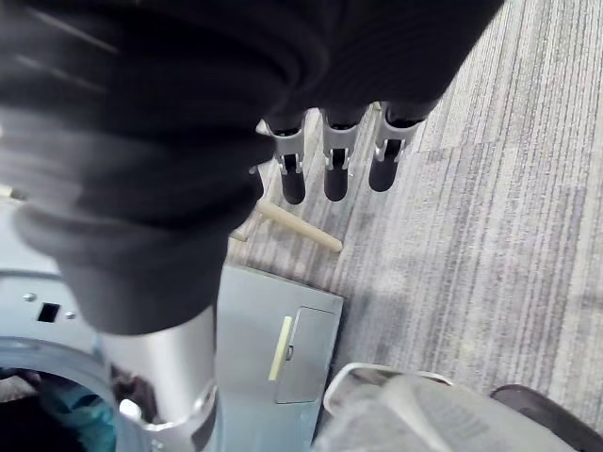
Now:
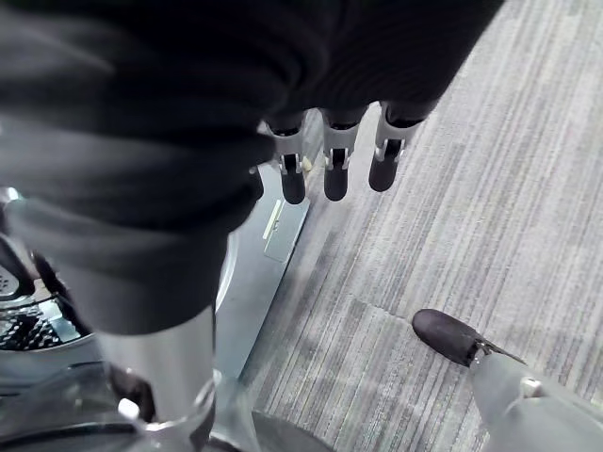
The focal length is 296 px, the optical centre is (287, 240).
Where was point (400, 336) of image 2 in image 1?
out of view
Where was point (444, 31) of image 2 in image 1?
on the gripper
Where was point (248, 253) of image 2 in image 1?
[261, 396]
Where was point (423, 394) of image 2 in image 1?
out of view
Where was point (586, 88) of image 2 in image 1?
out of view
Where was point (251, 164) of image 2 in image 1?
on the gripper
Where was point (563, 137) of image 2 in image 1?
out of view
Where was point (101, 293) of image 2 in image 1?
on the gripper
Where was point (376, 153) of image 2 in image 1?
on the gripper
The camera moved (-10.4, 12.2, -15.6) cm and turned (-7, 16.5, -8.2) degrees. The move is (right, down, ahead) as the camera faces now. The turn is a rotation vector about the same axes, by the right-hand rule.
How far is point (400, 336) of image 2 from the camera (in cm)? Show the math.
Same point in image 1: out of view, so can't triangulate
Depth ~ 56.3 cm
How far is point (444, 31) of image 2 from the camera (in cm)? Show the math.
Same point in image 1: it moves with the camera, so can't triangulate
Depth ~ 6.4 cm
